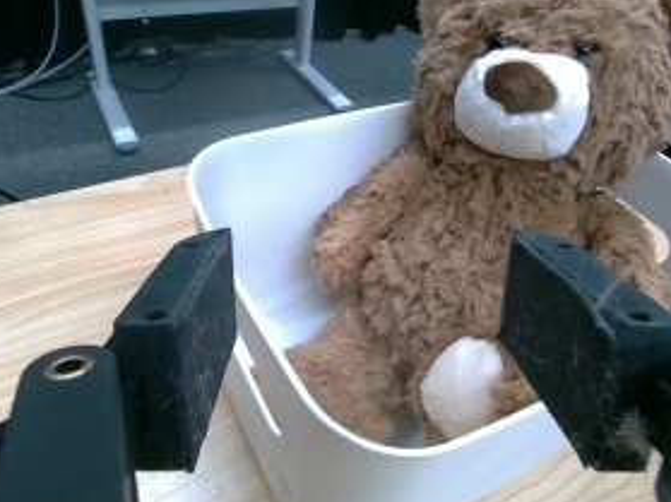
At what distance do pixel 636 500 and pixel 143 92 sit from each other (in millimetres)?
1753

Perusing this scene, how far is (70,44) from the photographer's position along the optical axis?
1.671 metres

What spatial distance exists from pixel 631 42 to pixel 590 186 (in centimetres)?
6.9

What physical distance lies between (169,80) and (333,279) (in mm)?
1709

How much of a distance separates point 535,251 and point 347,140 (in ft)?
0.730

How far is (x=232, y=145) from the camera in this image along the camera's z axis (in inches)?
10.14

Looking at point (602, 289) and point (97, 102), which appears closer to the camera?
point (602, 289)

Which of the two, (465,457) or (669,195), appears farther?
(669,195)

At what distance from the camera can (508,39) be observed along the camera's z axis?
245mm

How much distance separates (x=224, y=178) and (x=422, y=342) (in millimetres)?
131

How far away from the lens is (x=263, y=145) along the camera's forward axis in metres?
0.269

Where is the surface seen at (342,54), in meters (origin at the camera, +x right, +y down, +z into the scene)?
(0.028, -0.816, 2.143)

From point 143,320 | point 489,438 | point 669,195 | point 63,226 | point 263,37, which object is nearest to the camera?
point 143,320

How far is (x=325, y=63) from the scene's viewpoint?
2.062m

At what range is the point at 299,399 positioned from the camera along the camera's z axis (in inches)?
6.61

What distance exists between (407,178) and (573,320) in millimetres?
236

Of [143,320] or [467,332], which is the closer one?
[143,320]

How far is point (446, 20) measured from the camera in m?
0.276

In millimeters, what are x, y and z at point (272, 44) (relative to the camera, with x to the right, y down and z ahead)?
(-256, -843, 2100)

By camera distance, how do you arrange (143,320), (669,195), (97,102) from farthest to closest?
1. (97,102)
2. (669,195)
3. (143,320)

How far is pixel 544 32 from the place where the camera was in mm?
238

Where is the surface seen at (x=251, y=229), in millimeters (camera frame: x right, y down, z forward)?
(-49, -13, 300)

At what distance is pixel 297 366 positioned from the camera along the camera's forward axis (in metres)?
0.282
